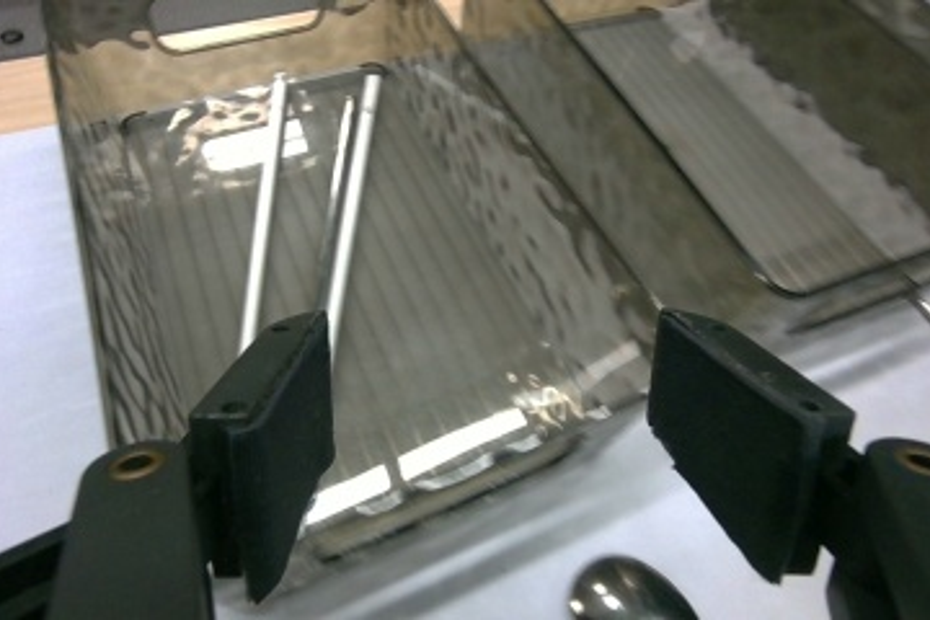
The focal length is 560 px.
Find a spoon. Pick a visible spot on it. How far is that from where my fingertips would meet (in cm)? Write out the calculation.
Where the fingertips would meet: pixel (497, 347), depth: about 11.4 cm
Spoon: pixel (626, 595), depth: about 19.1 cm
Forward = object depth - fingertip depth = 19.1 - 11.4 = 7.7 cm
Right of the fingertips: about 5.1 cm
Down from the fingertips: about 9.0 cm
Distance = sqrt(forward^2 + right^2 + down^2) = sqrt(7.7^2 + 5.1^2 + 9.0^2) = 12.9 cm
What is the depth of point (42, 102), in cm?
32.5
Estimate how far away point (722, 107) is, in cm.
34.0
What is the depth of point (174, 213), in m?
0.265
